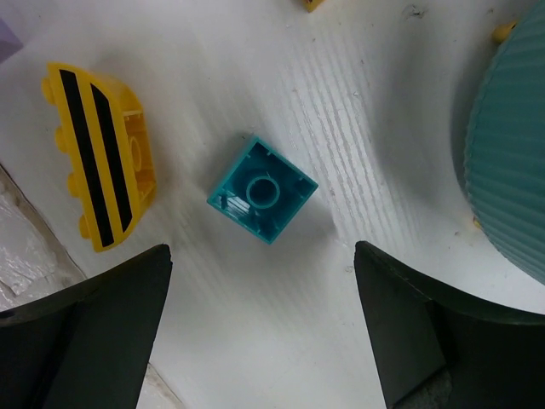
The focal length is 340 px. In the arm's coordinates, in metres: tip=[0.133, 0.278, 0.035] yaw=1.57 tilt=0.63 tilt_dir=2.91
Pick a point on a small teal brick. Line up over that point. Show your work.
Small teal brick: at (264, 191)
Going straight down, the gripper lands at: (258, 240)
Gap right in the picture ≈ 0.000 m
Gap up in the picture ≈ 0.028 m
Picture right, in the arm's axes = (cos(yaw), sin(yaw)) = (cos(1.57), sin(1.57)) = (0.001, 1.000)
Picture up, in the arm's axes = (-sin(yaw), cos(yaw)) = (-1.000, 0.001)
Move = gap right · picture right + gap up · picture up = 0.000 · (0.001, 1.000) + 0.028 · (-1.000, 0.001) = (-0.028, 0.000) m
New position = tip + move = (0.133, 0.278) + (-0.028, 0.000) = (0.105, 0.278) m
Length of the move = √((-0.028)² + 0.000²) = 0.028 m
Lined up before the move (within 0.02 m)? 0.028 ≥ 0.02, so no
